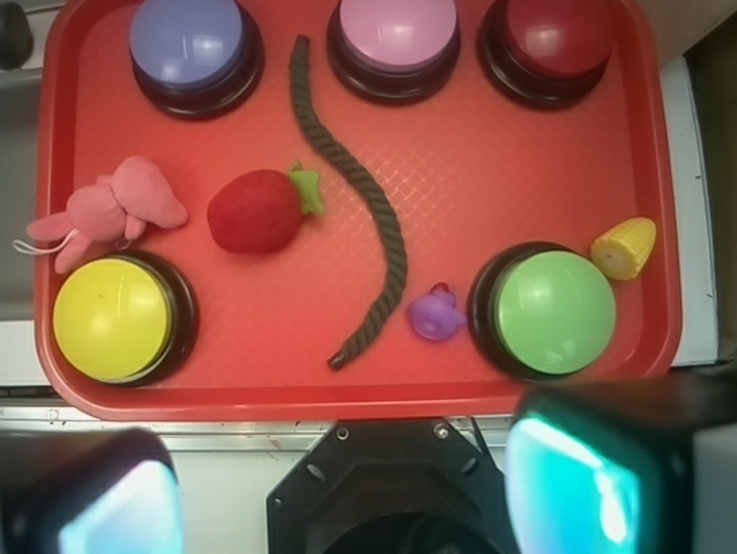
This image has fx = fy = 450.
Prompt: Find a green button and give the pixel.
Response: [554, 311]

Prompt: How far do you reckon point [379, 533] is from point [498, 111]? Give it in cm.
Response: 26.5 cm

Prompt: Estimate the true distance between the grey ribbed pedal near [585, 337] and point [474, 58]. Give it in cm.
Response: not in the image

Prompt: Locate a purple toy with one point.
Response: [438, 314]

Prompt: What's the range from the camera to the red tray near [520, 154]? Give it in cm.
Response: 30.2 cm

Prompt: closest to cam between point [725, 315] and the purple button near [188, 38]?
Response: the purple button near [188, 38]

